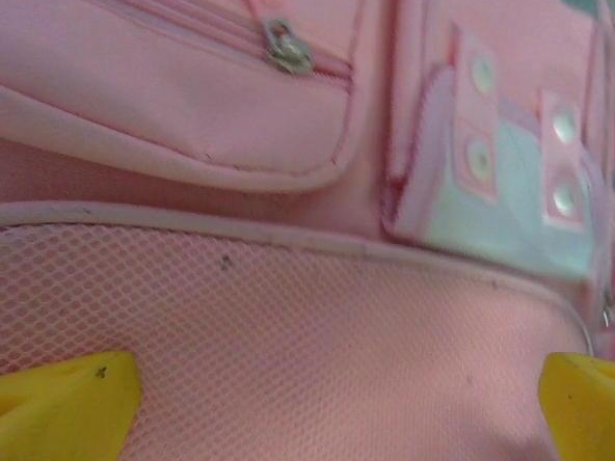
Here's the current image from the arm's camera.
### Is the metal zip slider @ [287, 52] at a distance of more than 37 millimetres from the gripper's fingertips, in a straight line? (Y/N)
Y

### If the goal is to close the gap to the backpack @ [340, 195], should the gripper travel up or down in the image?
up

